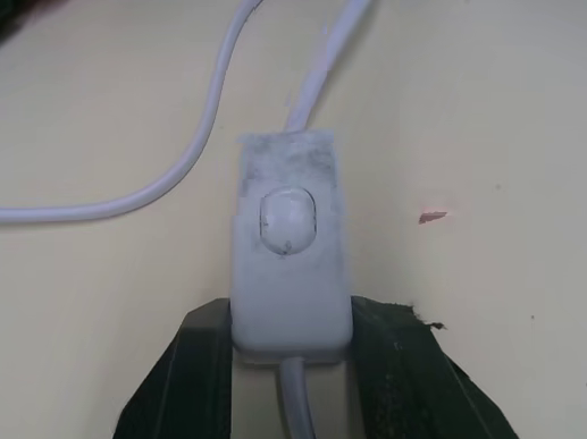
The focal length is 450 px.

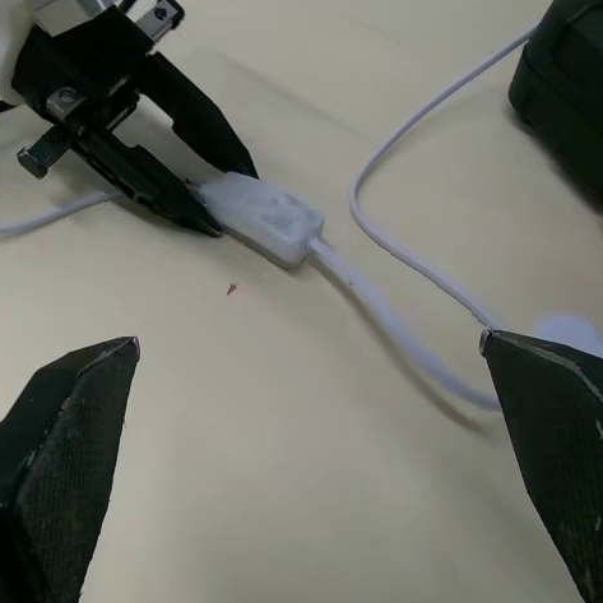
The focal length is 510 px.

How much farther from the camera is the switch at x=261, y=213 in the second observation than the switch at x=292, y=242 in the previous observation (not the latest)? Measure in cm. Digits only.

11.7

